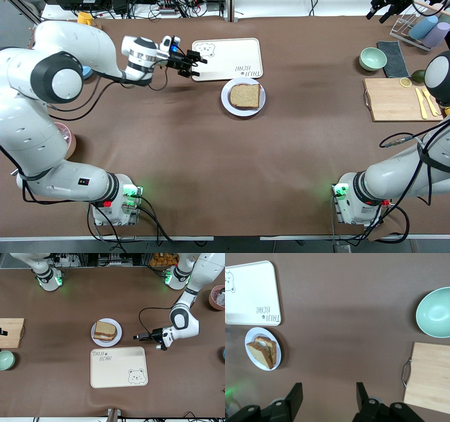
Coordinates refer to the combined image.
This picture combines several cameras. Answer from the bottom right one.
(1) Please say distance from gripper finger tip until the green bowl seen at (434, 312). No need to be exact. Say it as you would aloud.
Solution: Four hundred millimetres.
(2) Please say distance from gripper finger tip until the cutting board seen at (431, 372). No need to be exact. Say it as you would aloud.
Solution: Four hundred twenty-six millimetres.
